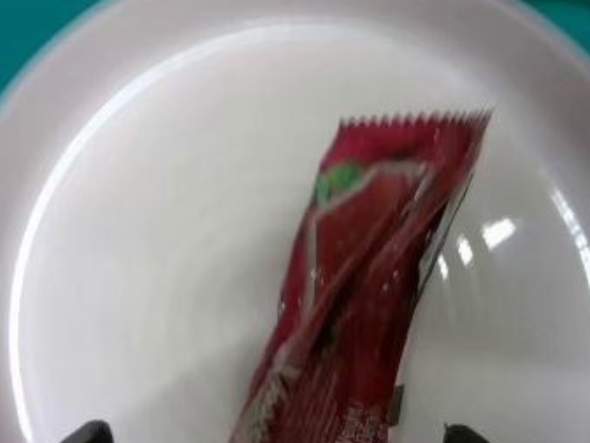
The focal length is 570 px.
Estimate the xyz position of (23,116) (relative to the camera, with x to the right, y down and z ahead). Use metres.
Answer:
(-0.074, -0.028, 0.152)

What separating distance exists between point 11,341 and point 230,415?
6.5 centimetres

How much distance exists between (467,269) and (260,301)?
0.174 ft

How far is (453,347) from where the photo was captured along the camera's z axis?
140 millimetres

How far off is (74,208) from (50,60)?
0.131 feet

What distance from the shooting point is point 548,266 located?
142 mm

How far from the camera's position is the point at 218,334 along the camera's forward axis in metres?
0.148

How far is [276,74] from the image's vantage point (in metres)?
0.152

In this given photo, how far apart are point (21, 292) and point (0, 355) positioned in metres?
0.018

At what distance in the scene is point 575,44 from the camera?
0.142 meters

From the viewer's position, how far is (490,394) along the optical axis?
13.8cm

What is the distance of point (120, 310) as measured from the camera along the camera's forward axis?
0.153m

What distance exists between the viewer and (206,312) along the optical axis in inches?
5.89

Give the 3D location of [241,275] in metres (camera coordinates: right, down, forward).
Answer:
(-0.014, 0.014, 0.149)
